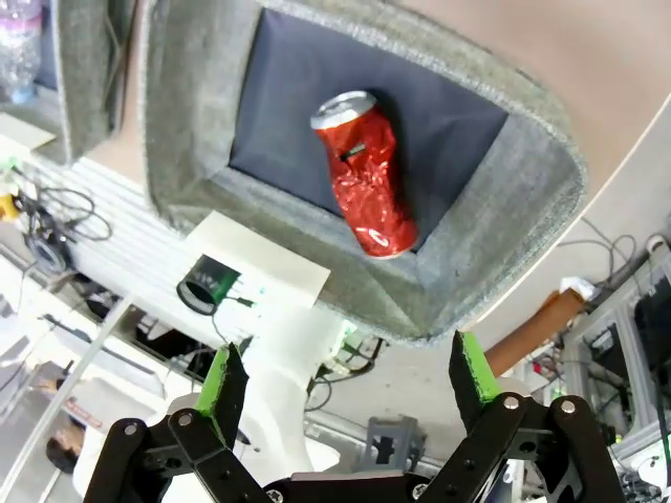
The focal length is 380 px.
Q: How wide is the red can where the fingers would close on it? Roughly is fine.
A: 5 centimetres
Q: Tell me how long the red can is, end to end. Roughly is fine.
A: 14 centimetres
